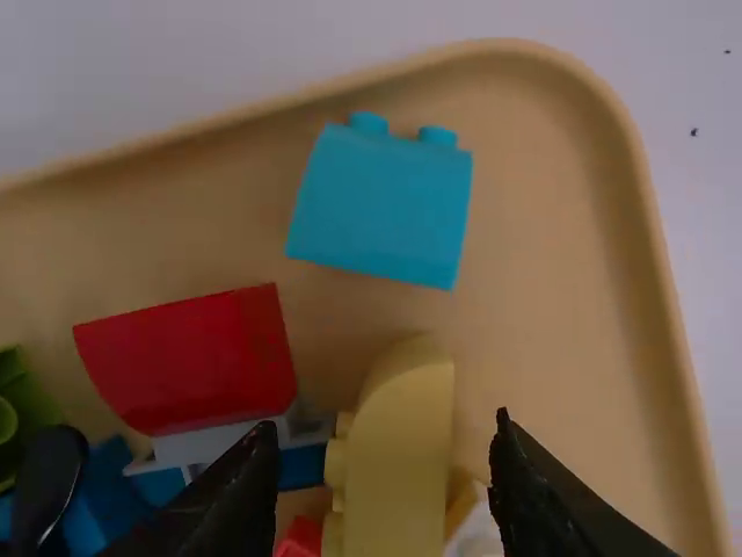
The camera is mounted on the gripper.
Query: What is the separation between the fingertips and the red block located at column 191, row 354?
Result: 1.7 inches
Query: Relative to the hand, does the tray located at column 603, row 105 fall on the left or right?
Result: right
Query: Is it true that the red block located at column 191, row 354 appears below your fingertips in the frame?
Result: no
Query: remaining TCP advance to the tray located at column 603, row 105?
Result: 1.6 inches
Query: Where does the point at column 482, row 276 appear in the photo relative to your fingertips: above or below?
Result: above
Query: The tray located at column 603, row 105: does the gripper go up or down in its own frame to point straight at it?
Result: up
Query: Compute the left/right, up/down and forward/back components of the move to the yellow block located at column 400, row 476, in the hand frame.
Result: right: 0.1 inches, down: 0.0 inches, back: 0.3 inches
